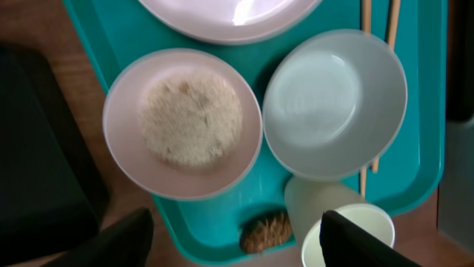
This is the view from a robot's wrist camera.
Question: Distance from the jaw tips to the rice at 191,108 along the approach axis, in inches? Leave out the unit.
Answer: 5.1

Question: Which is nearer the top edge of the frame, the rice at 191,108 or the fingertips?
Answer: the rice at 191,108

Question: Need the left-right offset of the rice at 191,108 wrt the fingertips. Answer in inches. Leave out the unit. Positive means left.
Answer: 1.6

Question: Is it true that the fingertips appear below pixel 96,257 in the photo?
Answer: no

